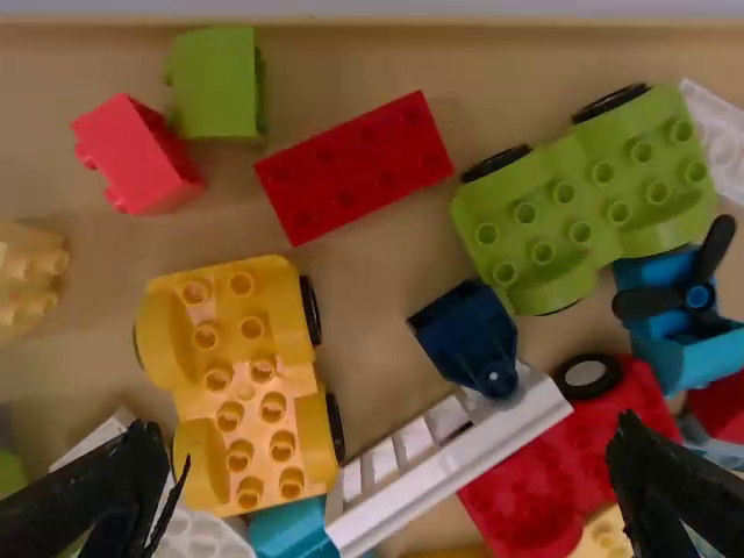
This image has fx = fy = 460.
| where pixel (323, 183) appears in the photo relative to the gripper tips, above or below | Above. |
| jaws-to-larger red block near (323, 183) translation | Left 21 mm, up 33 mm and forward 93 mm. |
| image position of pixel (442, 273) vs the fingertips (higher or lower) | Higher. |
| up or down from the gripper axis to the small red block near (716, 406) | Down. |
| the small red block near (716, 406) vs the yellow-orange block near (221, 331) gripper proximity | The yellow-orange block. |
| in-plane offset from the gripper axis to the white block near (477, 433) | Right 34 mm and down 49 mm. |
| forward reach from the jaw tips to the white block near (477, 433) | 54 mm. |
